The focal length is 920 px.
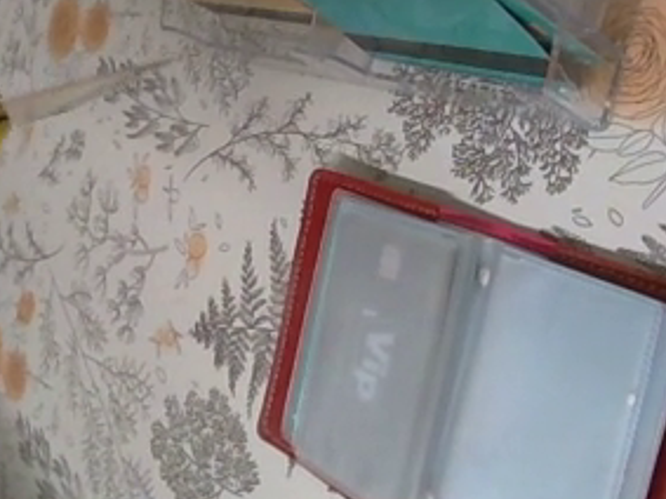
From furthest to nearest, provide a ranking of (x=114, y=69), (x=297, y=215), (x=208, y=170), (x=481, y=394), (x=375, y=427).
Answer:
(x=114, y=69) → (x=208, y=170) → (x=297, y=215) → (x=375, y=427) → (x=481, y=394)

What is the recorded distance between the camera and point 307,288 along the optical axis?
1.098 feet

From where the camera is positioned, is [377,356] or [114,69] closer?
[377,356]

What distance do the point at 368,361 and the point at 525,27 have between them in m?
0.123

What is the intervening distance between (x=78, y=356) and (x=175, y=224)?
0.340ft

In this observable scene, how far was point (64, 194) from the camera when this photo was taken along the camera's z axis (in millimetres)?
493

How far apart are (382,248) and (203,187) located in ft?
0.402

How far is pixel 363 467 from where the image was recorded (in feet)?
1.002

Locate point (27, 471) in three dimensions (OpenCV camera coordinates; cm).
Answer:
(-16.6, 12.0, 50.0)

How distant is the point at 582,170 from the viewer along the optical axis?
266 mm

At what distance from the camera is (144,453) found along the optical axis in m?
0.418

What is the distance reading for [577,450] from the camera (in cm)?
25.1

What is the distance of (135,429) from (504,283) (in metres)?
0.221

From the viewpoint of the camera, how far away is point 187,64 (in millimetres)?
417

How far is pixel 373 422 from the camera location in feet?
1.000

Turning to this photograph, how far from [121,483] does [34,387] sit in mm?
103

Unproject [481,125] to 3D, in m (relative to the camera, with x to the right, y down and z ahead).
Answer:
(0.047, -0.039, 0.293)

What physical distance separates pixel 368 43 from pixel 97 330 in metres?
0.224

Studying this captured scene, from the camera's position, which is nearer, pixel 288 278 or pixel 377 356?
pixel 377 356

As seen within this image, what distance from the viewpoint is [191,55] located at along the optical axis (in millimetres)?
414

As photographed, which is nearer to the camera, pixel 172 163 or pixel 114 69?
pixel 172 163

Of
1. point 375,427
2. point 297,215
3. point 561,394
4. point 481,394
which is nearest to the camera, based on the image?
point 561,394

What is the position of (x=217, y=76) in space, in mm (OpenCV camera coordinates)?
(-51, -76, 398)
